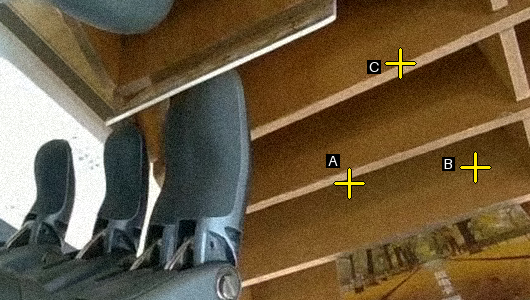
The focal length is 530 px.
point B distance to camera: 17 cm.
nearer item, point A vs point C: Point C.
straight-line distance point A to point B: 4 cm.
